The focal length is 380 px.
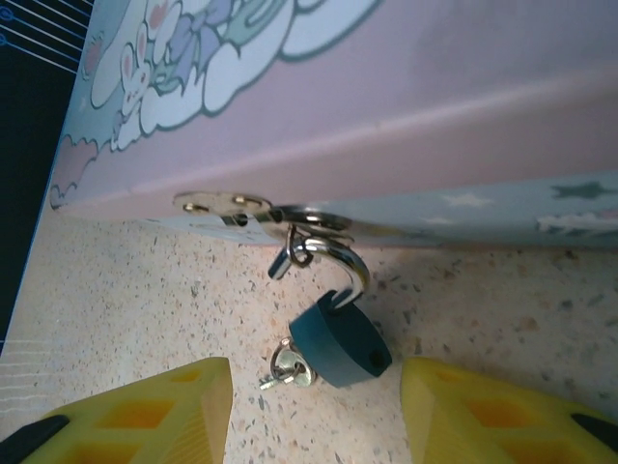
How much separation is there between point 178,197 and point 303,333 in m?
0.06

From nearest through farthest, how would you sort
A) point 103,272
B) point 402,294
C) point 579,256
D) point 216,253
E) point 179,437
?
point 179,437 < point 579,256 < point 402,294 < point 216,253 < point 103,272

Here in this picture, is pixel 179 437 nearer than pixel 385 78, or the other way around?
pixel 385 78

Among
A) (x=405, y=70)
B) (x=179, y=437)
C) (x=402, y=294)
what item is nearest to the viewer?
(x=405, y=70)

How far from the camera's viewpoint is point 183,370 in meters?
0.08

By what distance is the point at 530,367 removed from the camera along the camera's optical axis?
0.275 feet

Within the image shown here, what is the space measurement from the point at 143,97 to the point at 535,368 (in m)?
0.10

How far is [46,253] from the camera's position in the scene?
441 millimetres

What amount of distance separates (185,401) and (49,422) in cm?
2.2

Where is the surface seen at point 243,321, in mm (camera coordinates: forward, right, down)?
(158, -28, 36)

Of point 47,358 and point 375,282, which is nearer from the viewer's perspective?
point 375,282

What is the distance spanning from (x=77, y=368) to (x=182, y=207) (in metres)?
0.29

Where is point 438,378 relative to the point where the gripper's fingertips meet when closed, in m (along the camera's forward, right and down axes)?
(-0.015, 0.025, -0.005)

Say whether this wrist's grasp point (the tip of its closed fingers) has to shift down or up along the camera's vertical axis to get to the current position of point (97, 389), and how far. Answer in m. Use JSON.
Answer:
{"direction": "down", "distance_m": 0.069}

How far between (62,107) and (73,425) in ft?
2.18

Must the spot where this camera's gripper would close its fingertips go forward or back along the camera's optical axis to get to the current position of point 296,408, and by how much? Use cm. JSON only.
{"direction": "forward", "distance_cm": 3.6}

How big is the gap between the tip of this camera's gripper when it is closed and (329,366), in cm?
0.8

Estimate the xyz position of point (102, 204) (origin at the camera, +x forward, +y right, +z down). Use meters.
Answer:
(0.084, -0.046, -0.007)

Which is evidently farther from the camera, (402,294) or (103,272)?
(103,272)

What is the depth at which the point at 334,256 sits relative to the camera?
0.08m

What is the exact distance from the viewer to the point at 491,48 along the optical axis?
1.07 inches

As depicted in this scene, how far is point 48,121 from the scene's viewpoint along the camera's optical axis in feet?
1.88

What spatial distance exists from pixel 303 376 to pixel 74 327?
0.892ft

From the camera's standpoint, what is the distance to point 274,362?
0.14m

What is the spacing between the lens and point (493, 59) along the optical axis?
0.03 metres

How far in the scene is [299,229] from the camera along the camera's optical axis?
3.05 inches

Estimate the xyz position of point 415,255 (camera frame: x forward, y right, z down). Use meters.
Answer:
(0.109, 0.030, 0.006)
